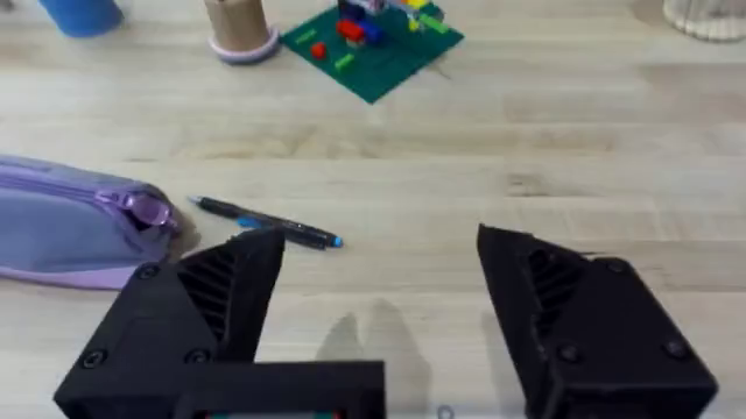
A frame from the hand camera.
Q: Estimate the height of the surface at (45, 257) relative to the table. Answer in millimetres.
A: Its height is 42mm.
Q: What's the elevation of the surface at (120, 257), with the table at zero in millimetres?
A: Its height is 34mm.
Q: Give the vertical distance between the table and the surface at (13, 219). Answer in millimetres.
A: It's 72mm up.
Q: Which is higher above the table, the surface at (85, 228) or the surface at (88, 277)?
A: The surface at (85, 228) is higher.
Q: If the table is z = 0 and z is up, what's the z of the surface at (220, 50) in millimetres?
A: It's 16mm up.
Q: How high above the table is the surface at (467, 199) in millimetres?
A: Its height is 0mm.
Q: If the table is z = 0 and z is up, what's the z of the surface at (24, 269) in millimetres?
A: Its height is 30mm.
